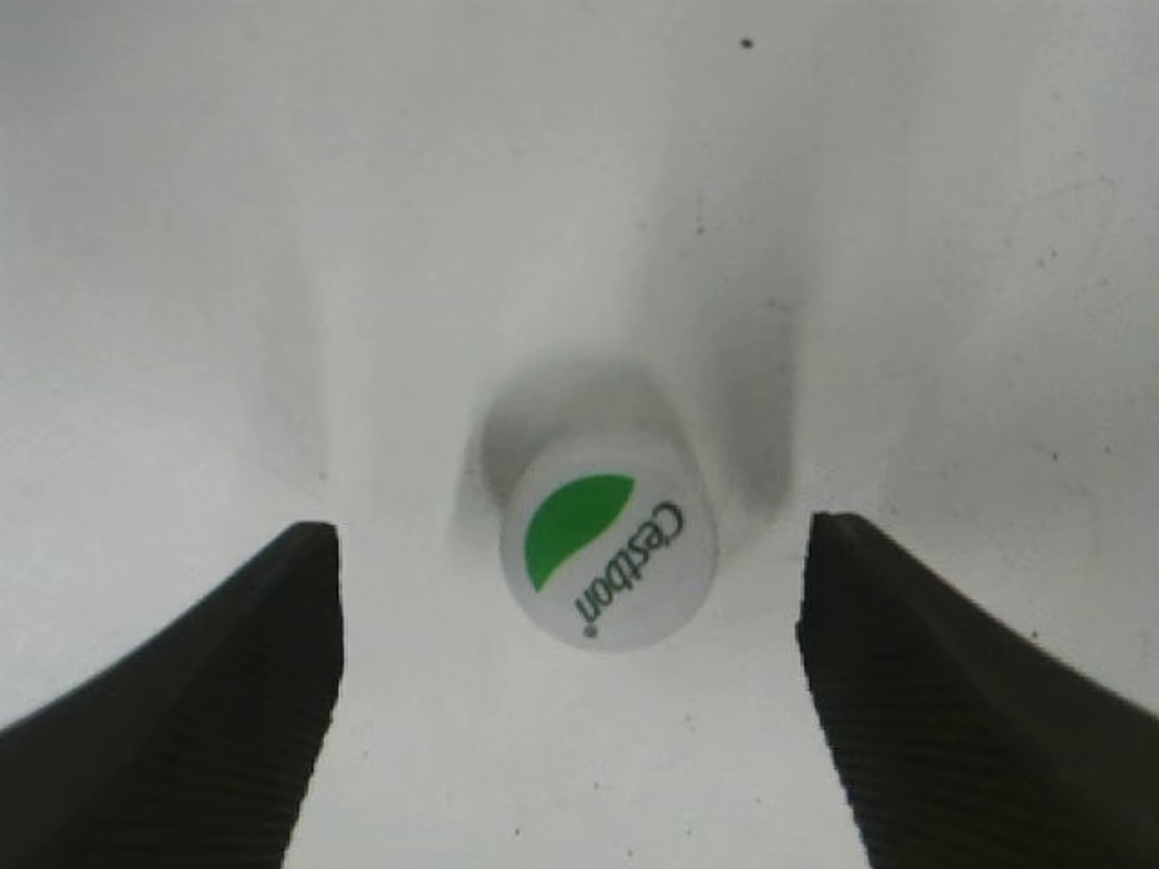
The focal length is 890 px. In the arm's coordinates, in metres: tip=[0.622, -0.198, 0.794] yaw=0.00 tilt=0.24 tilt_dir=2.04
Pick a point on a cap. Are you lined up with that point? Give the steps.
Cap: at (607, 547)
Where the gripper would land: (578, 571)
Offset right in the image: about 0.004 m
Offset up in the image: about 0.004 m
Image right, in the arm's axes = (cos(yaw), sin(yaw)) = (cos(0.00), sin(0.00)) = (1.000, 0.000)
Image up, in the arm's axes = (-sin(yaw), cos(yaw)) = (0.000, 1.000)
Move = offset right * image right + offset up * image up = 0.004 * (1.000, 0.000) + 0.004 * (0.000, 1.000) = (0.004, 0.004) m
New position = tip + move = (0.622, -0.198) + (0.004, 0.004) = (0.626, -0.194) m
Length of the move = sqrt(0.004^2 + 0.004^2) = 0.006 m
Lined up (within 0.02 m)? 0.006 < 0.02, so yes
